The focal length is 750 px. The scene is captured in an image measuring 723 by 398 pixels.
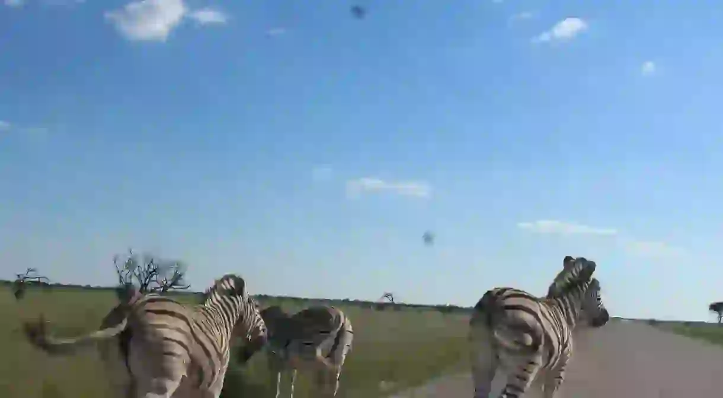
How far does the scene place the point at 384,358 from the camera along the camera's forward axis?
22.9m

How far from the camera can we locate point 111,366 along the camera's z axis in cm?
718

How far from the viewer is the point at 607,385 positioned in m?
16.9

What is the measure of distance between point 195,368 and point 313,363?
6128 millimetres

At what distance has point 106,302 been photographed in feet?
151

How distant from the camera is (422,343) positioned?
31.4 meters

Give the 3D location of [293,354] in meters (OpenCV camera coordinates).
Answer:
(-1.19, 2.72, 13.20)

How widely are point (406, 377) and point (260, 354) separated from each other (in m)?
5.15

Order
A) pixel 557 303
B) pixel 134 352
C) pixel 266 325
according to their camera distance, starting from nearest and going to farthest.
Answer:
pixel 134 352 < pixel 557 303 < pixel 266 325

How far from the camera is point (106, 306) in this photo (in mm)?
39875

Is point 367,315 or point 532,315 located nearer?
point 532,315

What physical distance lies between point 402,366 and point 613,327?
4393 centimetres

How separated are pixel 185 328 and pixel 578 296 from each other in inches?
235

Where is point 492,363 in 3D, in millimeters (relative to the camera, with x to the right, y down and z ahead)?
(1532, 1924, 8844)

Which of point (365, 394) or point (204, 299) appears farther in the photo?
point (365, 394)

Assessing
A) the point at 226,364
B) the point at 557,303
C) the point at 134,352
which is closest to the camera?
the point at 134,352

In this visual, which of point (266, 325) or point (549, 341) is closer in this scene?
point (549, 341)

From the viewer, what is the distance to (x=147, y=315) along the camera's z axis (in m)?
7.01

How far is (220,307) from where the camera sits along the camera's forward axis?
9.40 m

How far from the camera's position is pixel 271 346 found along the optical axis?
1348 centimetres

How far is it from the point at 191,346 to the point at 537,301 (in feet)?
14.2

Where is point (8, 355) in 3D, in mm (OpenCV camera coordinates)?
(-7848, 3473, 16750)

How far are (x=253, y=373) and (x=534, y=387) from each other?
6.12 metres
